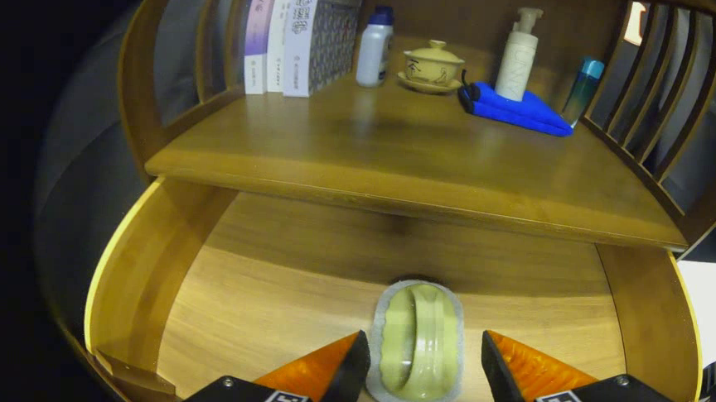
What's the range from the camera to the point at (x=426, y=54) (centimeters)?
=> 28.5 cm from the camera.
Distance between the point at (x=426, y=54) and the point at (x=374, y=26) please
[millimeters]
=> Roughly 78 mm in a straight line.
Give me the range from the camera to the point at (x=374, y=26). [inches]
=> Approximately 10.4 in.
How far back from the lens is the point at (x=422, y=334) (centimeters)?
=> The camera is 15.0 cm from the point at (x=422, y=334).
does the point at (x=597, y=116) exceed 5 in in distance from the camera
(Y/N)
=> Y
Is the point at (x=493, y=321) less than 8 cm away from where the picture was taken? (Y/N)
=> N
